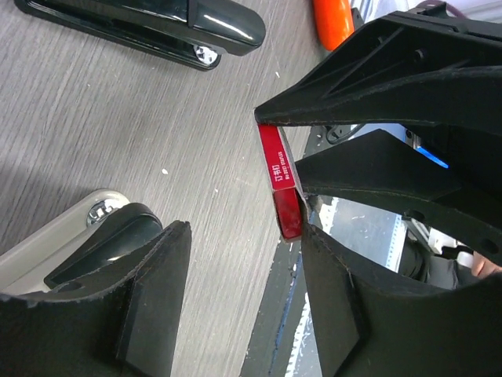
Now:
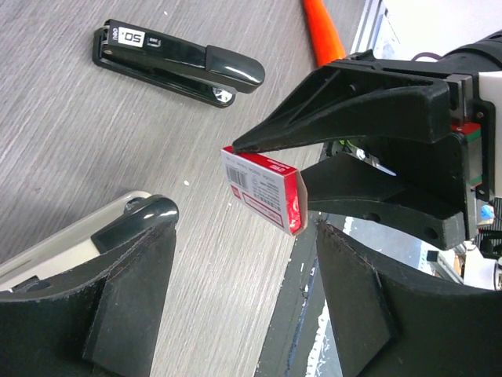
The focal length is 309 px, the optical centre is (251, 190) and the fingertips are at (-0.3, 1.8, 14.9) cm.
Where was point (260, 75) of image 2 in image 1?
[259, 33]
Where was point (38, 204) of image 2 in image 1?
out of view
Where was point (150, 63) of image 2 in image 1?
[108, 12]
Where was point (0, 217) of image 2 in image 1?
out of view
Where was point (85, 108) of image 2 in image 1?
[13, 81]
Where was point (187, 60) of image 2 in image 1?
[163, 11]
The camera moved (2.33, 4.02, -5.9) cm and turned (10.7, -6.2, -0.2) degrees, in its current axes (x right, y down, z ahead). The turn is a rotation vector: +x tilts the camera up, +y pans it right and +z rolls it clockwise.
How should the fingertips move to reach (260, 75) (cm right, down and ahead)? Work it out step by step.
In image 1: (259, 33)
Lens distortion: small
Without the rotation = (259, 33) rotated by (-10.7, 6.2, 0.2) degrees = (291, 99)
Parallax in x = 291 - 260 = 31 px
Pixels from centre = 291 - 251 = 40 px
Depth = (focal length * move right - pixels from centre * move ahead) / parallax = (309 * 2.33 - 40 * (-5.9)) / 31 = (719.97 - (-236)) / 31 = 955.97 / 31 = 30.8 cm
Right of the camera = (x - centre x) * depth / focal length = (260 - 251) * 30.8 / 309 = 0.9 cm
Down from the camera = (y - centre y) * depth / focal length = (75 - 190) * 30.8 / 309 = -11.5 cm
Offset = (right, down, depth) - fingertips = (0.9, -11.5, 30.8) - (-0.3, 1.8, 14.9) = (1.2, -13.3, 15.9) cm
Between the fingers? no
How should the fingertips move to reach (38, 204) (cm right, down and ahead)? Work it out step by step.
In image 1: out of view, so can't triangulate
Depth by eye ≈ 23.3 cm
Right of the camera ≈ -16.3 cm
Down from the camera ≈ 1.1 cm
Offset = (right, down, depth) - fingertips = (-16.3, 1.1, 23.3) - (-0.3, 1.8, 14.9) = (-16.0, -0.7, 8.4) cm
Between the fingers? no
